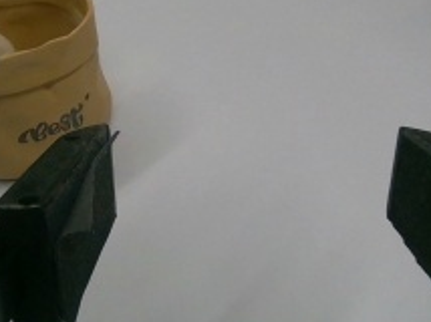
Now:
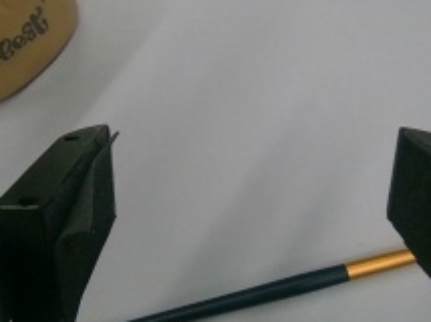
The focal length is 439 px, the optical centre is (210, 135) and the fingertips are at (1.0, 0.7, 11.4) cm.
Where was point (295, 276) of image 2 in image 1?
out of view
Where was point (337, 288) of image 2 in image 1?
out of view
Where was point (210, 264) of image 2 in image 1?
out of view
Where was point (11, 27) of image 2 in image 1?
[52, 113]
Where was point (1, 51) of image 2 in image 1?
[35, 132]
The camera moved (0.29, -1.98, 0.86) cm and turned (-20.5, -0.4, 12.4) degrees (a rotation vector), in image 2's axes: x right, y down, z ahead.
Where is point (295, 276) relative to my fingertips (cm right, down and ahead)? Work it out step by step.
Match in image 1: out of view, so can't triangulate
Depth ≈ 18.3 cm
Right of the camera = (x - centre x) × depth / focal length = (295 - 210) × 18.3 / 439 = 3.5 cm
Down from the camera = (y - centre y) × depth / focal length = (276 - 135) × 18.3 / 439 = 5.9 cm
Offset = (right, down, depth) - fingertips = (3.5, 5.9, 18.3) - (1.0, 0.7, 11.4) = (2.5, 5.2, 6.9) cm
Would the fingertips close on that exact spot? no
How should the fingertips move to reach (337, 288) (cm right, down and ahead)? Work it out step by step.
Match in image 1: out of view, so can't triangulate
Depth ≈ 18.3 cm
Right of the camera = (x - centre x) × depth / focal length = (337 - 210) × 18.3 / 439 = 5.3 cm
Down from the camera = (y - centre y) × depth / focal length = (288 - 135) × 18.3 / 439 = 6.4 cm
Offset = (right, down, depth) - fingertips = (5.3, 6.4, 18.3) - (1.0, 0.7, 11.4) = (4.3, 5.7, 6.9) cm
Would the fingertips close on that exact spot? no
